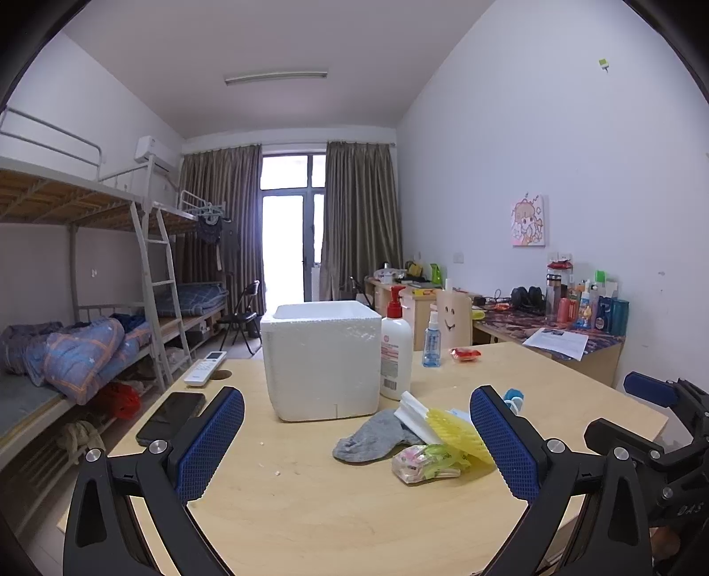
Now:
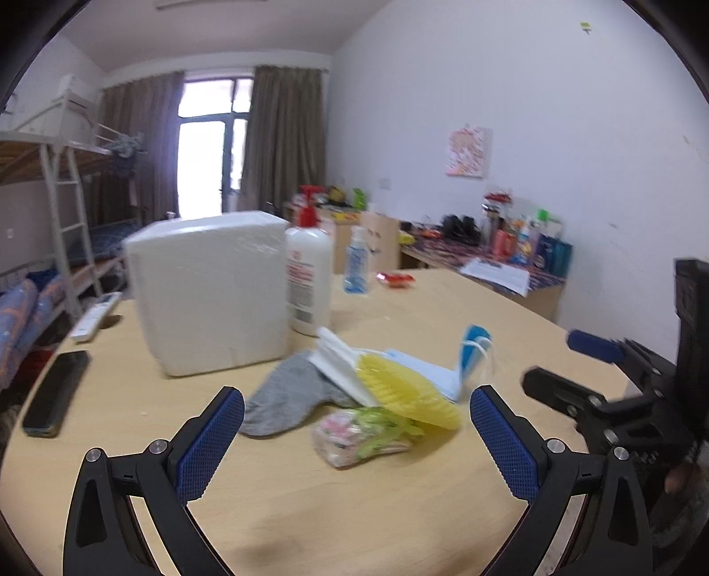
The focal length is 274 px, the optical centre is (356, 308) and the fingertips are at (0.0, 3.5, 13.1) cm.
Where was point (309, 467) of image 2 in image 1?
[388, 482]
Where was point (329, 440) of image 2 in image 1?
[404, 465]
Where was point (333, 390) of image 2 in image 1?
[410, 435]
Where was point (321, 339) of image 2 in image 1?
[403, 399]
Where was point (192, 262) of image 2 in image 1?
[312, 342]
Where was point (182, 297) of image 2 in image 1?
[302, 366]
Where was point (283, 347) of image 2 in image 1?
[375, 406]
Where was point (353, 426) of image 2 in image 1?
[421, 456]
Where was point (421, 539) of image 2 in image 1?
[457, 533]
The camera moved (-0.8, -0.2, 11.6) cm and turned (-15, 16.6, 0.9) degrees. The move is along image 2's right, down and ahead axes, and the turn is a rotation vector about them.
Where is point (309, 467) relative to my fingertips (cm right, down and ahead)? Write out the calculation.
In image 1: (388, 482)
Lens distortion: too large to triangulate
Estimated depth: about 18.8 cm
Right of the camera: about -3.7 cm
Down from the camera: about 12.6 cm
Offset = (right, down, depth) - fingertips = (-3.7, 12.6, 18.8) - (0.0, 3.5, 13.1) = (-3.7, 9.1, 5.7) cm
Between the fingers? no
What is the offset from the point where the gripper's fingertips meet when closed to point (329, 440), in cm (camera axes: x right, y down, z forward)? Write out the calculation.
In image 1: (404, 465)
Lens distortion: too large to triangulate
Estimated depth: about 19.3 cm
Right of the camera: about -2.1 cm
Down from the camera: about 10.2 cm
Offset = (right, down, depth) - fingertips = (-2.1, 10.2, 19.3) - (0.0, 3.5, 13.1) = (-2.1, 6.7, 6.2) cm
Between the fingers? no
